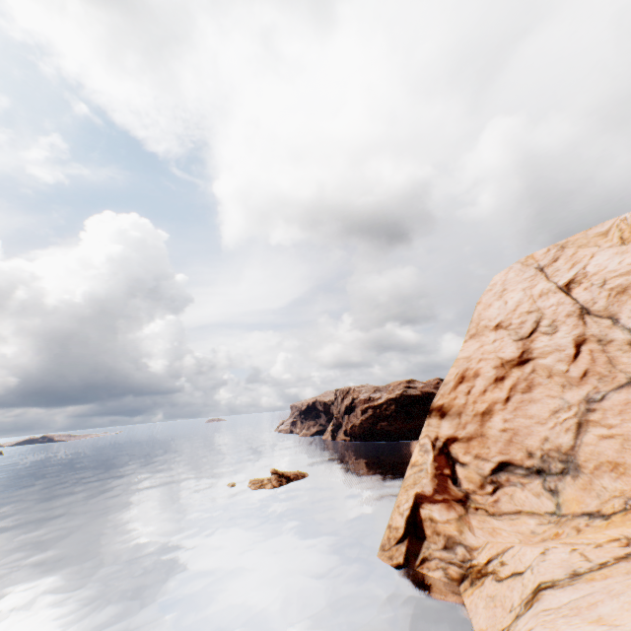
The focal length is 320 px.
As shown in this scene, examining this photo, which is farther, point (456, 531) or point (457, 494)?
point (457, 494)

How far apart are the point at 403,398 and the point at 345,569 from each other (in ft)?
192

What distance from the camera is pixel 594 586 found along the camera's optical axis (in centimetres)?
1364

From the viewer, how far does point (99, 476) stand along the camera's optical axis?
71.6m

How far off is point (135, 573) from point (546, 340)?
4272 centimetres

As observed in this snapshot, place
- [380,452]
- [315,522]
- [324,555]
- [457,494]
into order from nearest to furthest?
[324,555] → [457,494] → [315,522] → [380,452]

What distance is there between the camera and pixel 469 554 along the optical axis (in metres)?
22.5

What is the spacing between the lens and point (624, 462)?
21484 mm

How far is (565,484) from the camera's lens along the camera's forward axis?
24266 mm

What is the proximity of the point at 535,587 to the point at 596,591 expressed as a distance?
3.66m

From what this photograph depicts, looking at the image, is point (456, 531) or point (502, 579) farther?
point (456, 531)

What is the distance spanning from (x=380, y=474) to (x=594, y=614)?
43329 mm

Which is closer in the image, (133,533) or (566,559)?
(566,559)

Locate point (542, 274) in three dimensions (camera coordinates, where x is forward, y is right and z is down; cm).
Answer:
(3475, 2503, -451)

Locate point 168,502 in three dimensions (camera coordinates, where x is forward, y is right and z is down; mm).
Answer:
(46594, -21768, 27592)

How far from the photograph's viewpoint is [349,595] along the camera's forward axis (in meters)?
21.3

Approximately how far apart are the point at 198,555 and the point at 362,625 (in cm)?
1757

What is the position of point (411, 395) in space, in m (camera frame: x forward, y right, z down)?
(78.19, 23.82, 19.91)

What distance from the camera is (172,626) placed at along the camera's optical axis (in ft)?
64.7

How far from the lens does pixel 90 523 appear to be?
133 ft

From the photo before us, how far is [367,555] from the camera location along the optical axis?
2622 centimetres

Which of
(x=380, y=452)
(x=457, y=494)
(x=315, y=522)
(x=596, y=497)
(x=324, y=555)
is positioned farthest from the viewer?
(x=380, y=452)

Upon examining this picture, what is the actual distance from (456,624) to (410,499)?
9.53 meters
